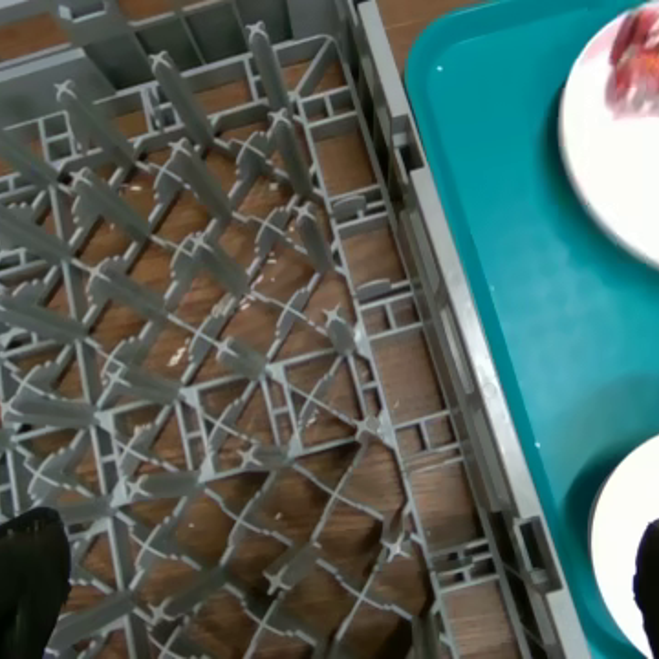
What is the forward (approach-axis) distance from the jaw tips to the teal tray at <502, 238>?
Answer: 282 millimetres
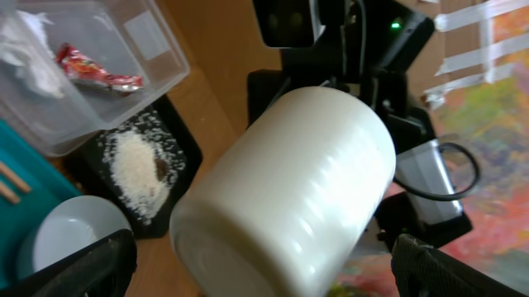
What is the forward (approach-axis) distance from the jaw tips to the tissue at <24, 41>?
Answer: 251 millimetres
